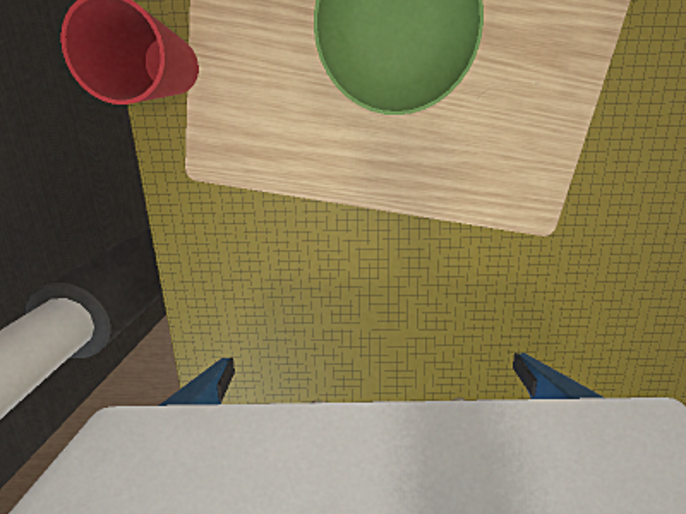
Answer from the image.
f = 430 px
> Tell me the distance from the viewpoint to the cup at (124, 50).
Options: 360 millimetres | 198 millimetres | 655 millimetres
360 millimetres
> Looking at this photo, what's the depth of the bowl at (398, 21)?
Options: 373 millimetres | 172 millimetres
373 millimetres
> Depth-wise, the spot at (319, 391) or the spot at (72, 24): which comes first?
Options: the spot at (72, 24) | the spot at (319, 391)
the spot at (72, 24)
